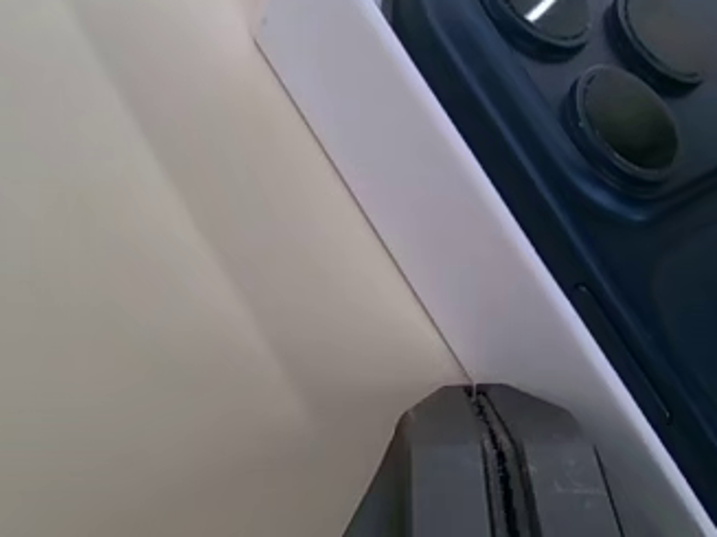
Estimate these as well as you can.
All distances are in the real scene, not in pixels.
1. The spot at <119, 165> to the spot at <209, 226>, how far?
1.2 cm
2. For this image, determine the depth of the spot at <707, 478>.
9.2 cm
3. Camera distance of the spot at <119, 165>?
10.1 cm
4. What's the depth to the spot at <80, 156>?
10.0 cm
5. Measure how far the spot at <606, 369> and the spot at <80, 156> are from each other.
6.3 cm
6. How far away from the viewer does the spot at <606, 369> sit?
9.2 cm
